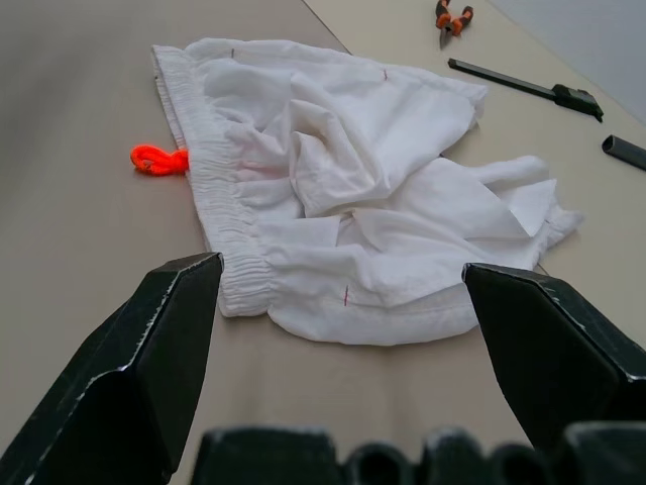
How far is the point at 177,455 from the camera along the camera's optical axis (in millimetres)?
68

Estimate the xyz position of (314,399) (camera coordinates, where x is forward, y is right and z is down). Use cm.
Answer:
(20.1, -0.2, 8.2)

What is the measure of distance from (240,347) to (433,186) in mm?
177

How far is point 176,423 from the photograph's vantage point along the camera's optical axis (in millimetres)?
67

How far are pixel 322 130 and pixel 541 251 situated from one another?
0.19 metres

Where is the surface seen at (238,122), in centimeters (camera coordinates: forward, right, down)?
(29.6, -5.9, -8.4)

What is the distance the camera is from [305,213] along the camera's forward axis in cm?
26.3

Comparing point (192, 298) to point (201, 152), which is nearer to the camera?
point (192, 298)

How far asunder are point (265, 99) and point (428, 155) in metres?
0.13

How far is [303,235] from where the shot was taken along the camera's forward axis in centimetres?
24.2

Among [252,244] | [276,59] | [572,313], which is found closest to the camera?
[572,313]

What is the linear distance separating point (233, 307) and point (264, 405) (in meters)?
0.05

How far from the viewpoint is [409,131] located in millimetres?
341

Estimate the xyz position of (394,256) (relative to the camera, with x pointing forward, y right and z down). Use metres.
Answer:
(0.246, 0.046, 0.012)

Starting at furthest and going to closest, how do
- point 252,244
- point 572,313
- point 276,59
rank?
point 276,59
point 252,244
point 572,313

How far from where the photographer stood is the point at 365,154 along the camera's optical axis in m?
0.27

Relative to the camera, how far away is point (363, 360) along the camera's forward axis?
0.718 feet

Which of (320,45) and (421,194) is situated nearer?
(421,194)

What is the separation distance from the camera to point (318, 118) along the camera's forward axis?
271mm

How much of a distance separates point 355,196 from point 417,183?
65 mm

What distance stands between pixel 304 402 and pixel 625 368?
0.16m

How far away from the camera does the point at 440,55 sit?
500 millimetres

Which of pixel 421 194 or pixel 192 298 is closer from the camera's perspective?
pixel 192 298
